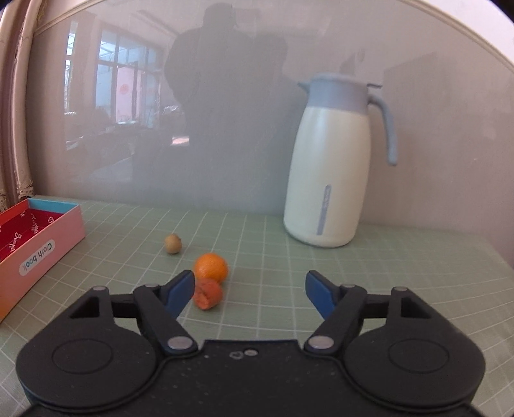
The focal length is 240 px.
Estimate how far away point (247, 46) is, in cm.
36.4
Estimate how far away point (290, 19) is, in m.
0.33
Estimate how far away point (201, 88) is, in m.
0.40
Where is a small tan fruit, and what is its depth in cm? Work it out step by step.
Location: (172, 242)
Edges: (173, 233), (173, 253)
Span in the image = 253 - 233 = 20 px
Actual span ~ 2.8 cm
Distance from the camera = focal length * actual span / span in the image = 240 * 2.8 / 20 = 33.6 cm
